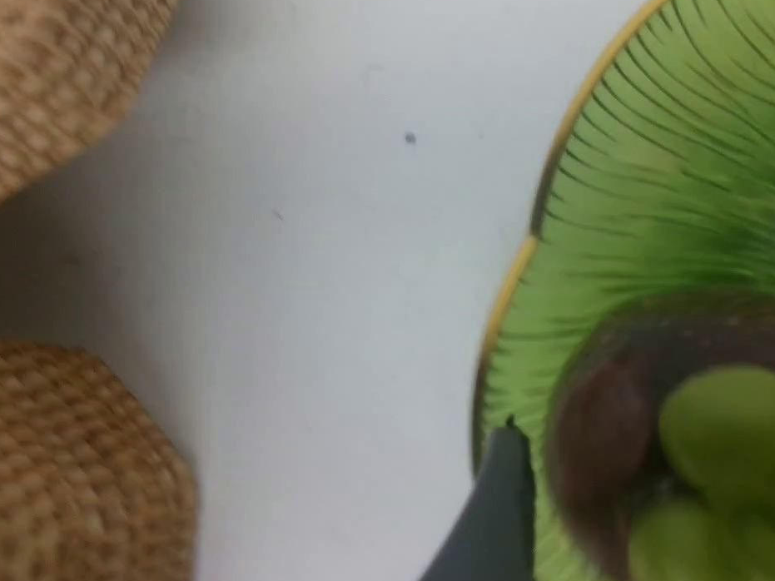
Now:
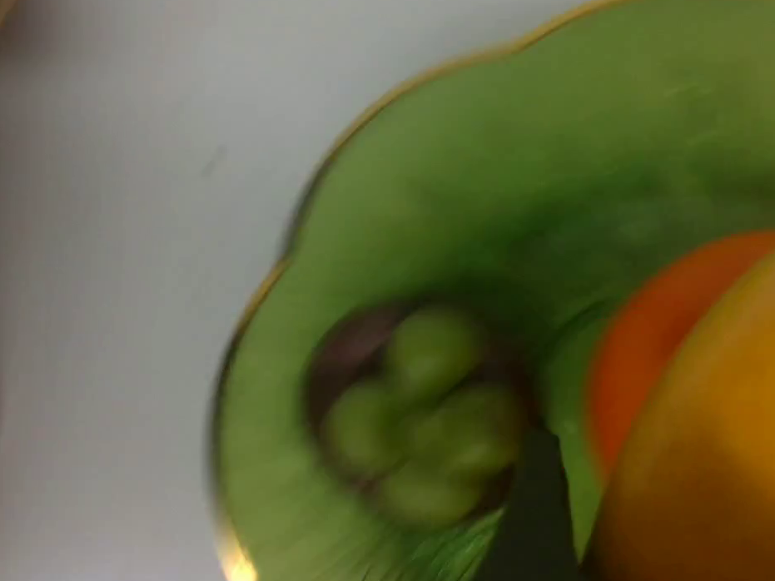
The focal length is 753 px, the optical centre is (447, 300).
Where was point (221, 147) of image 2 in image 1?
[407, 117]
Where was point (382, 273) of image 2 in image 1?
[653, 219]
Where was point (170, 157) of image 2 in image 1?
[350, 138]
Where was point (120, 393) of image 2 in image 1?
[334, 406]
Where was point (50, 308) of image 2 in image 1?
[242, 322]
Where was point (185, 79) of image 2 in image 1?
[354, 49]
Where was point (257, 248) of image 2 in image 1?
[467, 223]
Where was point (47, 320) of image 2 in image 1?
[240, 336]
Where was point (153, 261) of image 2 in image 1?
[349, 255]
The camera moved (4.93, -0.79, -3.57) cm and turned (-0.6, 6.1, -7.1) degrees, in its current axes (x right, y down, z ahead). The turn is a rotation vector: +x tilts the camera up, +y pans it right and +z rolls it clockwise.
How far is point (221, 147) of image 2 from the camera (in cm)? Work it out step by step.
Same point in image 1: (407, 117)
Lens distortion: small
Without the rotation = (407, 117) rotated by (0.6, -6.1, 7.1) degrees = (350, 98)
Shift in x = 350 - 221 = 129 px
Pixels from centre = 350 - 447 = -97 px
Depth = (focal length × move right - pixels from centre × move ahead) / shift = (753 × 4.93 - (-97) × (-3.57)) / 129 = (3712.29 - 346.29) / 129 = 3366 / 129 = 26.1 cm
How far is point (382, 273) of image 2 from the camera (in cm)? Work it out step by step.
Same point in image 1: (653, 219)
Lens distortion: small
Without the rotation = (653, 219) rotated by (0.6, -6.1, 7.1) degrees = (578, 234)
Shift in x = 578 - 382 = 196 px
Pixels from centre = 578 - 447 = 131 px
Depth = (focal length × move right - pixels from centre × move ahead) / shift = (753 × 4.93 - 131 × (-3.57)) / 196 = (3712.29 - (-467.67)) / 196 = 4179.96 / 196 = 21.3 cm
